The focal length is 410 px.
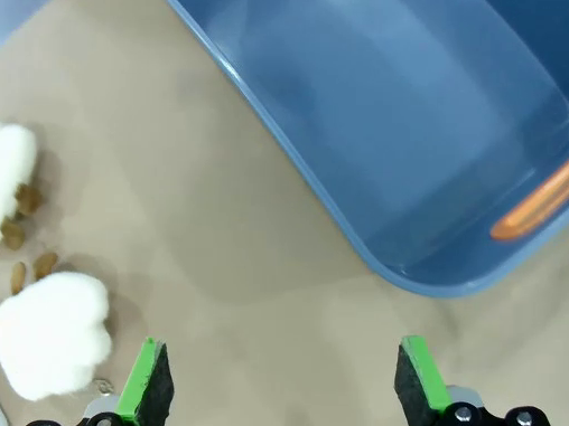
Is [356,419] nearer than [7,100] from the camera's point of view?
Yes

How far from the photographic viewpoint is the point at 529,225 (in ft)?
0.486

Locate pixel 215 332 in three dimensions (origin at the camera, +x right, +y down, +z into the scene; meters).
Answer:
(-0.041, 0.071, 0.233)

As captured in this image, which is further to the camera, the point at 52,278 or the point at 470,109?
the point at 470,109

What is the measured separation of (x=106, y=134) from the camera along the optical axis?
258 mm

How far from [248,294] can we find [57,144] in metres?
0.175

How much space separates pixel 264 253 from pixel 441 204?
0.109 m

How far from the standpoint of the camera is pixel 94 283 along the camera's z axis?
0.210 meters

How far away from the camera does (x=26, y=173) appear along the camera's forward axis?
0.777 ft

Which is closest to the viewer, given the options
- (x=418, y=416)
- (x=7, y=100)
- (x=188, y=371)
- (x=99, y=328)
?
(x=418, y=416)

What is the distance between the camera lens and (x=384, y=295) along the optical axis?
228 millimetres

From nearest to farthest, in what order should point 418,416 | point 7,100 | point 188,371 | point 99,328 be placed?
point 418,416 → point 99,328 → point 188,371 → point 7,100

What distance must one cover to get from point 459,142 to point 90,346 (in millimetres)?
250

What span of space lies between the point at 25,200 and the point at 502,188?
30.8cm

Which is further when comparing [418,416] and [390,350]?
[390,350]

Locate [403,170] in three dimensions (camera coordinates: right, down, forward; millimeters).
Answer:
(71, -26, 233)

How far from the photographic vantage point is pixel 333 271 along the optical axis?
0.233 m

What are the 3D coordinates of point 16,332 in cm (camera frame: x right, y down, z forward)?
(-16.4, 7.2, 20.3)

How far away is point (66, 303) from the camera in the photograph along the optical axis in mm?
202

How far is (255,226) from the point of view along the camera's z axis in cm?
24.0

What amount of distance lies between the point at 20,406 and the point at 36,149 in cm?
19.6

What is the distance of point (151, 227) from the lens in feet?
0.804

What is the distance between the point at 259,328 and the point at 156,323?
2.55 inches
